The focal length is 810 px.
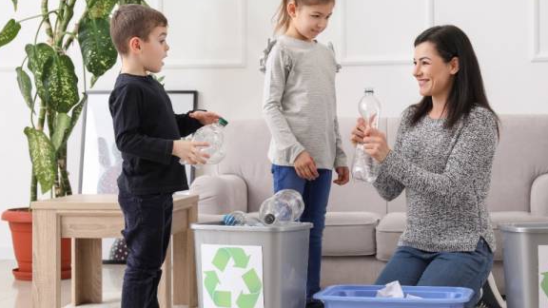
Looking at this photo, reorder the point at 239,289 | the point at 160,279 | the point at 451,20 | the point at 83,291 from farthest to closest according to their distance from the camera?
the point at 451,20
the point at 83,291
the point at 160,279
the point at 239,289

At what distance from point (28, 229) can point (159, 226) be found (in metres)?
1.79

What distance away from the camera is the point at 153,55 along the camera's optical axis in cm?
265

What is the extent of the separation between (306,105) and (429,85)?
47cm

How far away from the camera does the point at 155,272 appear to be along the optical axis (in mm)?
2665

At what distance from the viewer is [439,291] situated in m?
2.15

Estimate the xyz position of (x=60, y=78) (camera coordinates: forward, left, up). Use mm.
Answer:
(3951, 1029, 365)

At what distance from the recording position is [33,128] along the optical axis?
13.3 feet

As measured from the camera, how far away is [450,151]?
2.42 metres

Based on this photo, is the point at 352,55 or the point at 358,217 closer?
the point at 358,217

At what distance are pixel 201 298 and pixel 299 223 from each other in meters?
0.34

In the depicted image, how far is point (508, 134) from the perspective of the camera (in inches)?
152

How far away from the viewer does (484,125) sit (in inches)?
93.4

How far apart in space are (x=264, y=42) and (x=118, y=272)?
149cm

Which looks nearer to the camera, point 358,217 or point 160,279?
point 160,279

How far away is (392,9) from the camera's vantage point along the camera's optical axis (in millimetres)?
4379

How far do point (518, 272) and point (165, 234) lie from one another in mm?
1191

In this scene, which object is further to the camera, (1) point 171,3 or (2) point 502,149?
(1) point 171,3

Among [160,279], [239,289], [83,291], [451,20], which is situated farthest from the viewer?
[451,20]

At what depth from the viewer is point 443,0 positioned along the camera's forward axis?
4325 mm

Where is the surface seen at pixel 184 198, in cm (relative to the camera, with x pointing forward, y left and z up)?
(319, 35, -17)

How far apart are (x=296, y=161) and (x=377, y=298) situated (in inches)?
29.7

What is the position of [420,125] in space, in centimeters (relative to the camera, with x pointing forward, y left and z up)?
(254, -46, 9)
